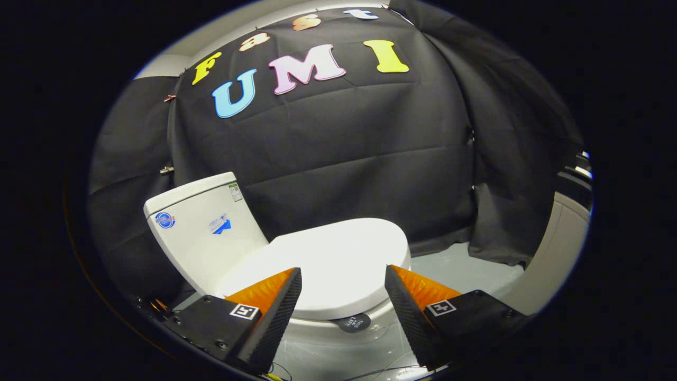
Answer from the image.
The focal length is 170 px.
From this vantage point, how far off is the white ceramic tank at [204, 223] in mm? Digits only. 366
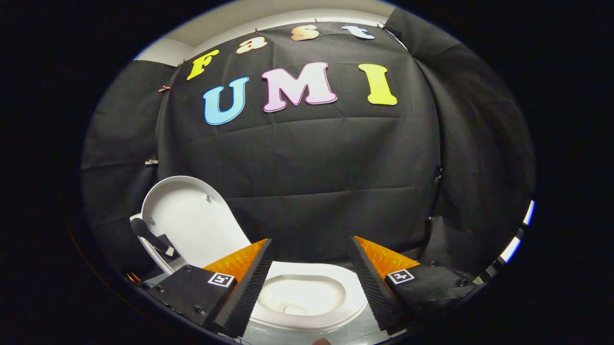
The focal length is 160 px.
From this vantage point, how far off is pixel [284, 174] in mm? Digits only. 731
